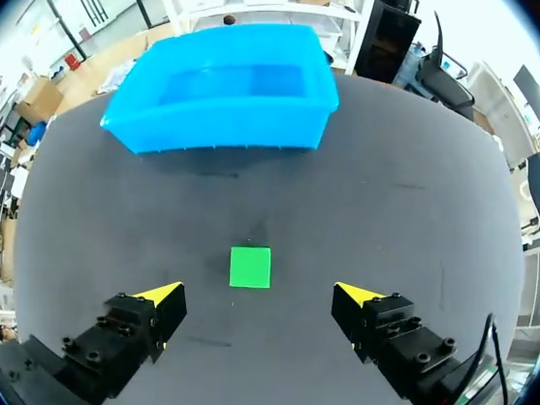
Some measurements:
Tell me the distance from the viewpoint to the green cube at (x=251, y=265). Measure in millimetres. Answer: 143 mm
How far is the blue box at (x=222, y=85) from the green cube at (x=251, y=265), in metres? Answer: 0.23 m
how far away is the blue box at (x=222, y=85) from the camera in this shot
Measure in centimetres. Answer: 22 cm
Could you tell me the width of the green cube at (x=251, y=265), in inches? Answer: 1 in
